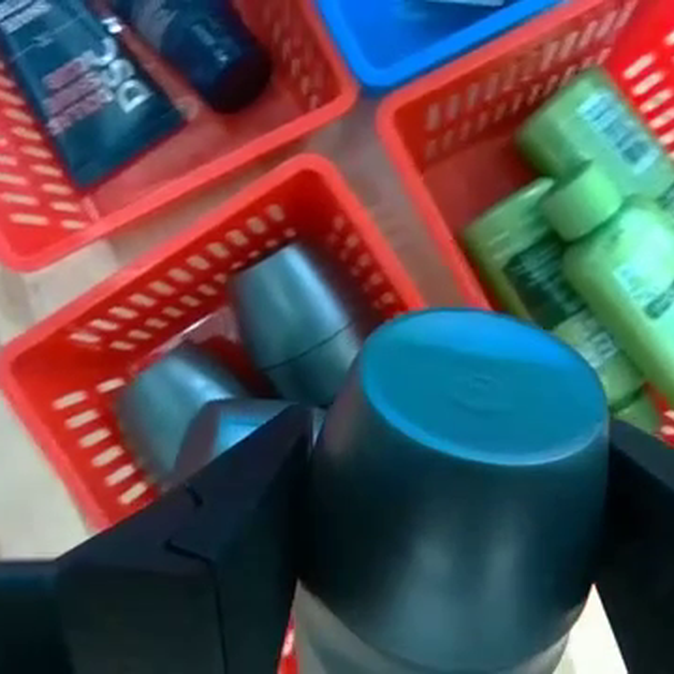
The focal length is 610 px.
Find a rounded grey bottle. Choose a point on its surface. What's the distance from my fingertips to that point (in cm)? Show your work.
Where the fingertips would meet: pixel (449, 439), depth ≈ 10.9 cm
Rounded grey bottle: pixel (461, 455), depth ≈ 6.9 cm
Forward = object depth − fingertip depth = 6.9 − 10.9 = -4.0 cm
Right of the fingertips ≈ -0.2 cm
Down from the fingertips ≈ -0.5 cm
Distance = √(forward² + right² + down²) = √((-4.0)² + (-0.2)² + (-0.5)²) = 4.0 cm
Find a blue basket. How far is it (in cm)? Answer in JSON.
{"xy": [399, 36], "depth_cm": 22.5}
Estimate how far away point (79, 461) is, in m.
0.175
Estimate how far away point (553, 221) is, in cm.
19.4
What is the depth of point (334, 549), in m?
0.079
